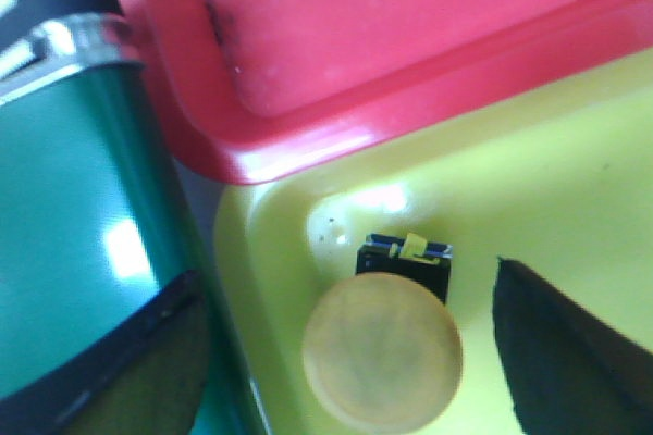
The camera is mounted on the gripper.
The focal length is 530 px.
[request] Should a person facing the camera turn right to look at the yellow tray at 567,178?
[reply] no
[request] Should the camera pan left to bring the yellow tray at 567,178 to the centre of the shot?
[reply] no
